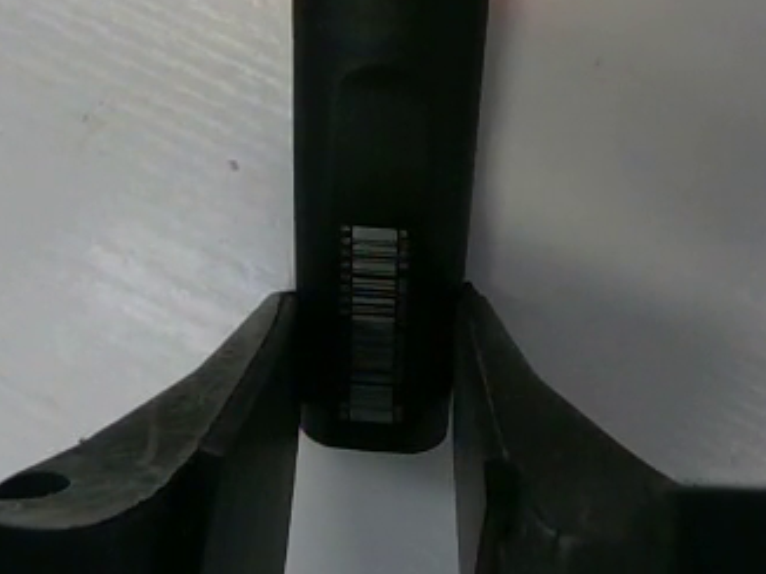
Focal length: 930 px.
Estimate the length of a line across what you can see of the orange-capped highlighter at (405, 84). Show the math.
True size ~ 2.6 cm
Edge pixels: (295, 80), (481, 87)
Apparent size = sqrt((481 - 295)**2 + (87 - 80)**2) = 186 px
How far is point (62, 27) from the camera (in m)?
0.144
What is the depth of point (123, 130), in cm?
14.7
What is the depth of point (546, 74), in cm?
13.9
